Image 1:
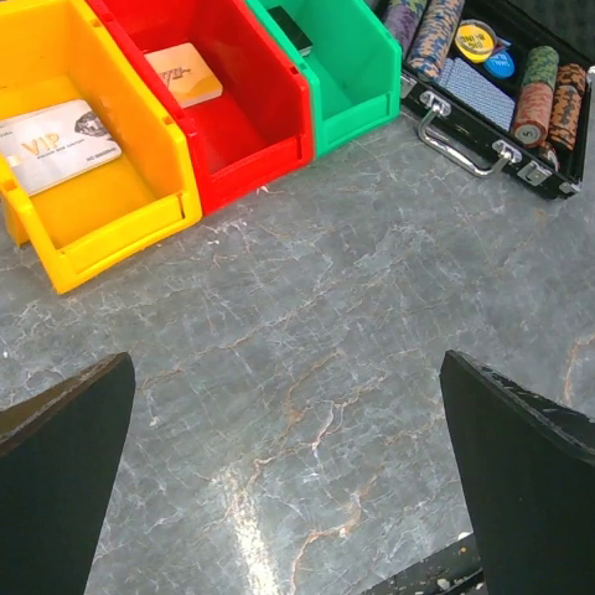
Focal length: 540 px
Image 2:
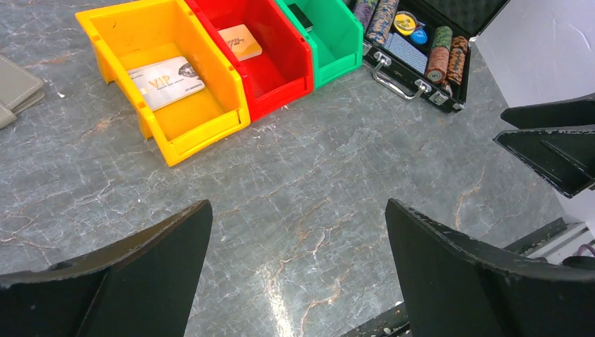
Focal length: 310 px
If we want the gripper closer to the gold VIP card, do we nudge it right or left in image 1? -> Left
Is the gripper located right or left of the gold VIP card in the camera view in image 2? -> Right
